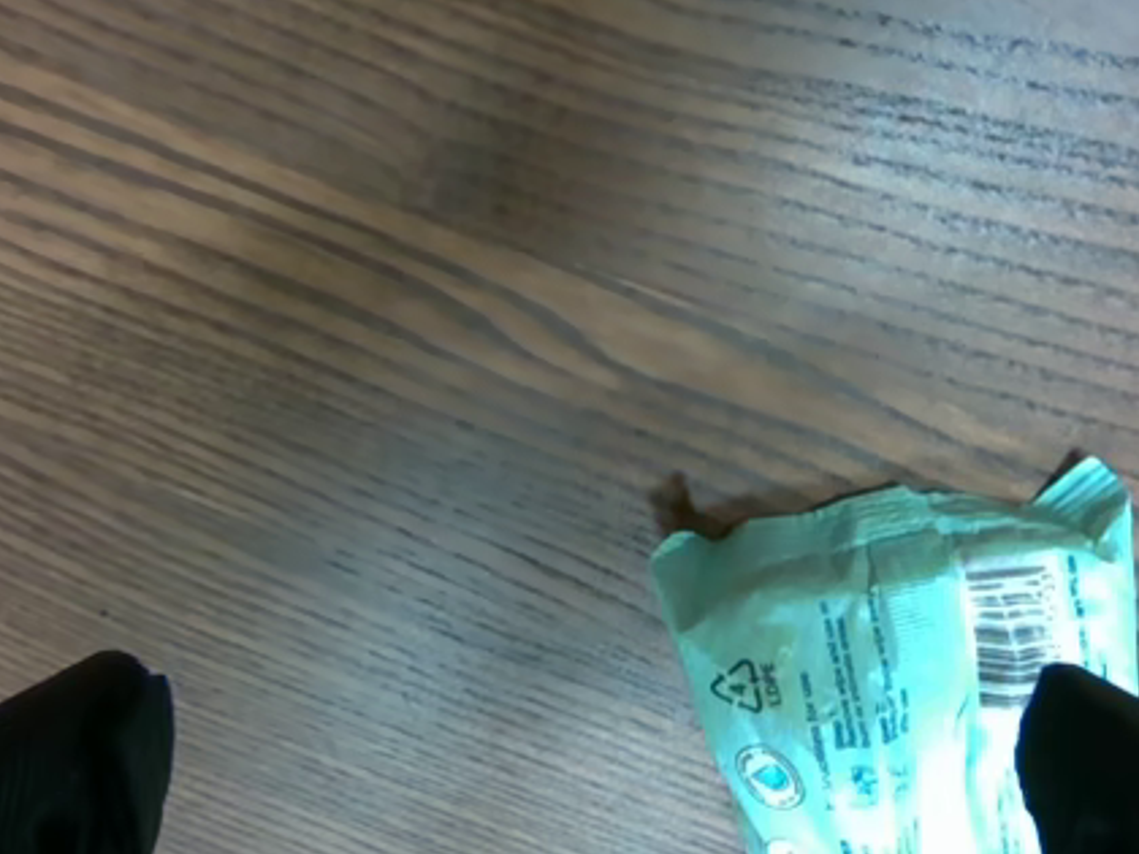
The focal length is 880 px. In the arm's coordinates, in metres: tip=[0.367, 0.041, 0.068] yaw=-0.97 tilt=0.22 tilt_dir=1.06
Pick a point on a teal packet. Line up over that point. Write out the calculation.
Teal packet: at (874, 619)
Going straight down, the gripper lands at: (610, 473)
Gap right in the image ≈ 0.046 m
Gap up in the image ≈ -0.016 m
Image right, in the arm's axes = (cos(yaw), sin(yaw)) = (cos(-0.97), sin(-0.97)) = (0.565, -0.825)
Image up, in the arm's axes = (-sin(yaw), cos(yaw)) = (0.825, 0.565)
Move = gap right · image right + gap up · image up = 0.046 · (0.565, -0.825) + (-0.016) · (0.825, 0.565) = (0.013, -0.047) m
New position = tip + move = (0.367, 0.041) + (0.013, -0.047) = (0.380, -0.006) m
Distance to move = √(0.013² + (-0.047)²) = 0.049 m
Lined up before moving (within 0.02 m)? 0.049 ≥ 0.02, so no
